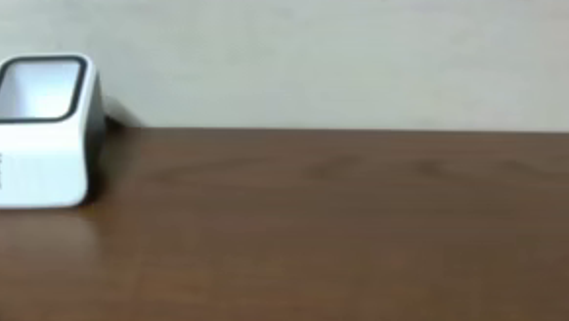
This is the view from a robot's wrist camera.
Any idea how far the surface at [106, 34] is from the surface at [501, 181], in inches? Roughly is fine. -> ~15 in
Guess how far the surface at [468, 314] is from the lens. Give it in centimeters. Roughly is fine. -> About 37 cm from the camera.
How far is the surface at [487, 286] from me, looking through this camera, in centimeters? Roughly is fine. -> Depth: 40 cm.
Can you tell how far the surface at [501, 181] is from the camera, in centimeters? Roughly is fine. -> 52 cm or so.
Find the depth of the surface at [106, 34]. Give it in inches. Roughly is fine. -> Roughly 23 in.
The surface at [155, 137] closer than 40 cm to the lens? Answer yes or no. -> No.
